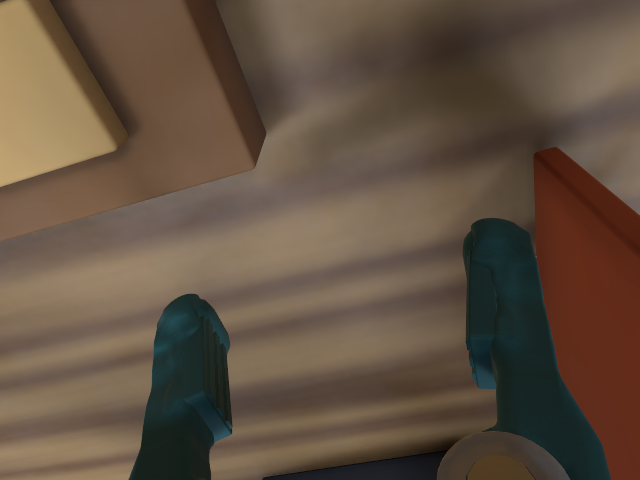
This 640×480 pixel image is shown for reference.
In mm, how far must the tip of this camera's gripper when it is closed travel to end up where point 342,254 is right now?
85

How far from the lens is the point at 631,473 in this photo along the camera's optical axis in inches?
5.88

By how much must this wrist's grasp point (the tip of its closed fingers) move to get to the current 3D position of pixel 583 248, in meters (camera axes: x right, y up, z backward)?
(0.086, 0.011, -0.019)

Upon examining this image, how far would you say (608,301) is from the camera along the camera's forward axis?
13.3cm

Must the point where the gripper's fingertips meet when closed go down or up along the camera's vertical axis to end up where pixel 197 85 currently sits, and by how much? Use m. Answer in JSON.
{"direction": "up", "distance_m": 0.062}

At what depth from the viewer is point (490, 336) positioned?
80 mm

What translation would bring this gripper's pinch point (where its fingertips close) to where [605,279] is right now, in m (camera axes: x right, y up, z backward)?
(0.086, 0.001, -0.009)

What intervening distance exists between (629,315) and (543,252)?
0.208ft

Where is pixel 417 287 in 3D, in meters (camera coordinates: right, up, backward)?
(0.052, -0.025, -0.219)

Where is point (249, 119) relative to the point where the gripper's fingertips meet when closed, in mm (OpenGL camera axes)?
(-31, 58, -27)

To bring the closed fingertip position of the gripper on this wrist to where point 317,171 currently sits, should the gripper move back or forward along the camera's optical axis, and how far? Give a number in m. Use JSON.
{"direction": "forward", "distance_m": 0.059}

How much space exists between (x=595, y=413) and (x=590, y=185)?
0.323ft

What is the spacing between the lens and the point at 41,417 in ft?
0.961

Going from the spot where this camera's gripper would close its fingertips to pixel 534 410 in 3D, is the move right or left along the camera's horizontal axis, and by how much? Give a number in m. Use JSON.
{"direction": "right", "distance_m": 0.029}

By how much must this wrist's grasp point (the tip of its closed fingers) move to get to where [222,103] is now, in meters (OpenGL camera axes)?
(-0.036, 0.057, -0.008)

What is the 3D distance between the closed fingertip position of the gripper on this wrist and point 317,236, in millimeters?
80

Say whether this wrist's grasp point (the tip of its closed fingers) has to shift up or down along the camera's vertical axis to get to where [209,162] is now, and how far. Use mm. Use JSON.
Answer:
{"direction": "up", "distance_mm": 41}

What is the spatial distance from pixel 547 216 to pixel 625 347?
57 millimetres

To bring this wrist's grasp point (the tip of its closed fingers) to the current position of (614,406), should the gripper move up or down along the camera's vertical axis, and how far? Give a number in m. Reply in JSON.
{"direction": "down", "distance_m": 0.047}

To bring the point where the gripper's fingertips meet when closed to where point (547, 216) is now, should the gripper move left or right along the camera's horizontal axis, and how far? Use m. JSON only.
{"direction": "right", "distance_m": 0.087}
